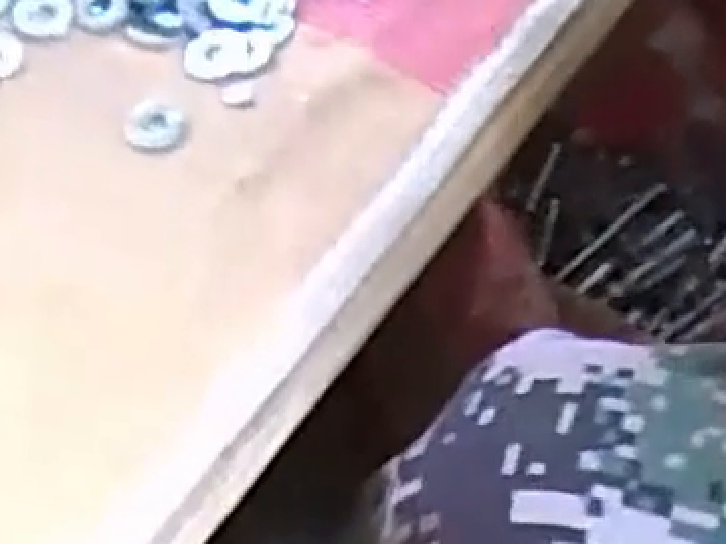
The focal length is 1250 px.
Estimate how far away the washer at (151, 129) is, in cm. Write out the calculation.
Edge pixels: (123, 126), (188, 126)
Actual size ≈ 2.0 cm
Size in pixels = 188 - 123 = 65 px
Depth = focal length × actual size / size in pixels = 1250 × 2.0 / 65 = 38.5 cm
